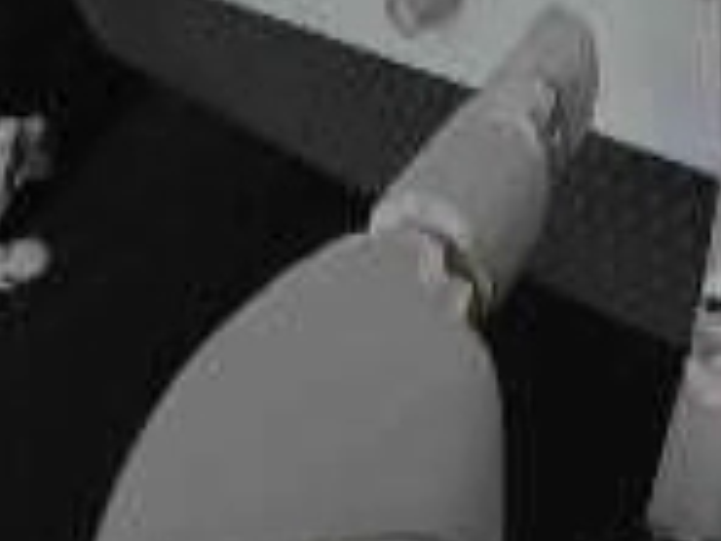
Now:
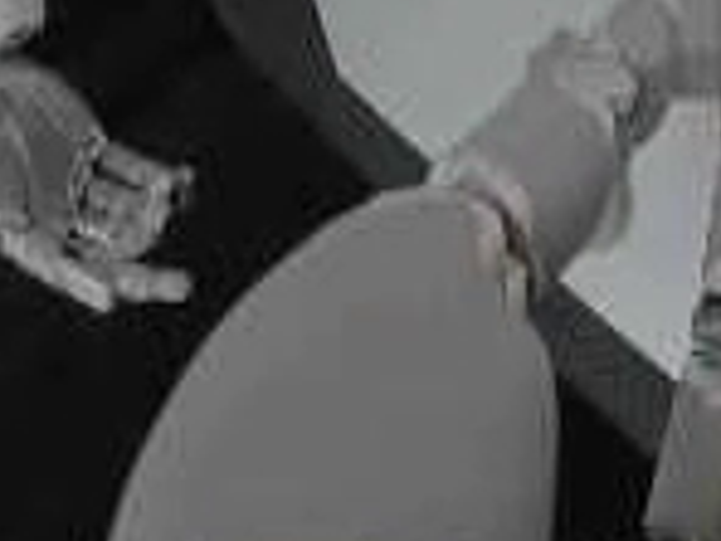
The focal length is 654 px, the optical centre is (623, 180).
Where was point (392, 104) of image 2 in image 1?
out of view
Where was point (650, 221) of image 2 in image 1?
out of view
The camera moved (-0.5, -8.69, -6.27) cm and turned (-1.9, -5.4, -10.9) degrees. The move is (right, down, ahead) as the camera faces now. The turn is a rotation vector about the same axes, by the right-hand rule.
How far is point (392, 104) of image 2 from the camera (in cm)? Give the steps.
In image 1: out of view, so can't triangulate
Estimated depth: about 36.2 cm
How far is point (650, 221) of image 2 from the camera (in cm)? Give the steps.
In image 1: out of view, so can't triangulate
Estimated depth: about 23.5 cm
